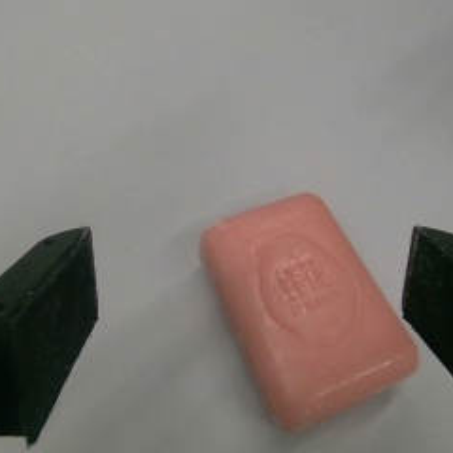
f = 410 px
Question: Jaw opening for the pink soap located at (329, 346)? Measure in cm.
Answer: around 5.1 centimetres

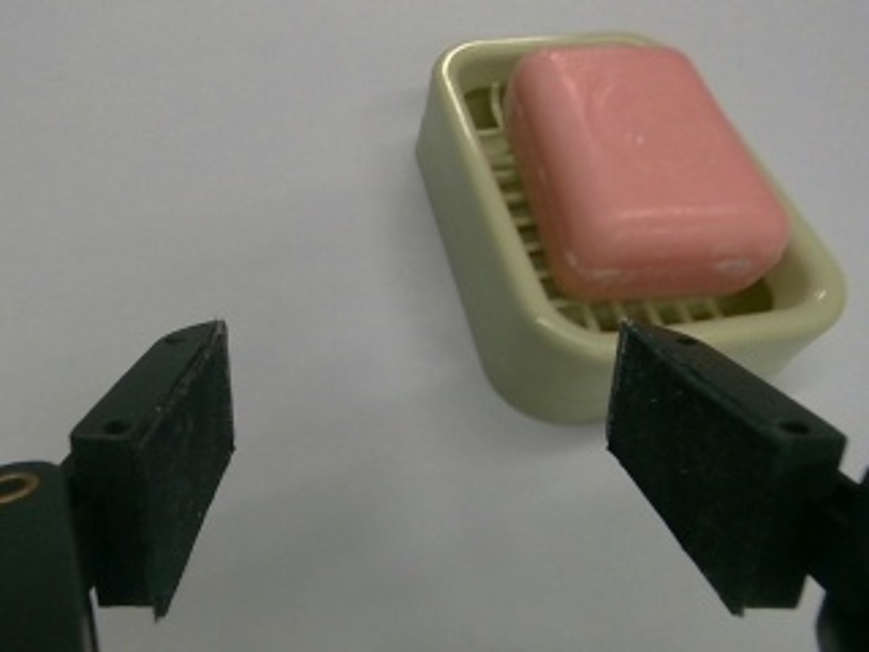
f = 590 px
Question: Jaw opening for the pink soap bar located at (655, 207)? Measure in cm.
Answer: around 5.5 centimetres

